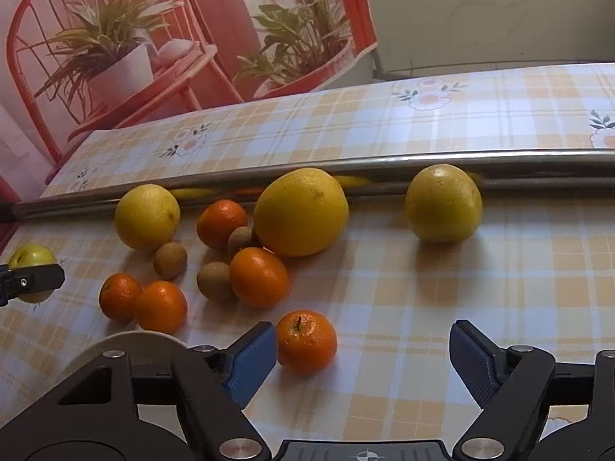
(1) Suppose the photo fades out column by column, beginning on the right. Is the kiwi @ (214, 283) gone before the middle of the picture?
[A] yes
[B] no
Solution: [B] no
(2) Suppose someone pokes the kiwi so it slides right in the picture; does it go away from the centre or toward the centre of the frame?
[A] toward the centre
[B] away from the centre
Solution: [A] toward the centre
